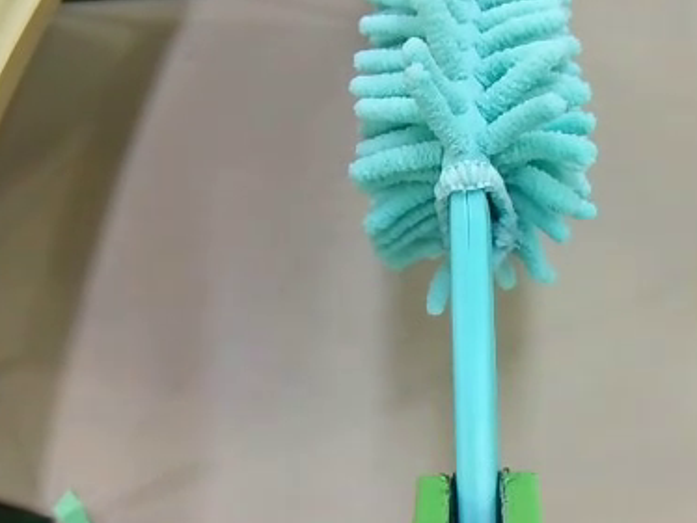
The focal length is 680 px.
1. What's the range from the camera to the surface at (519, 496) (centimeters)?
12.8cm.
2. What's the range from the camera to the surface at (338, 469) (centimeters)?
34.7cm.
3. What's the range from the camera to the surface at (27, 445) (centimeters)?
36.7cm.
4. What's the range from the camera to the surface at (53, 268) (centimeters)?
41.3cm.
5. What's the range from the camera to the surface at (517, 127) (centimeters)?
15.4cm.
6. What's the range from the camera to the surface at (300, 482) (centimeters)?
34.6cm.
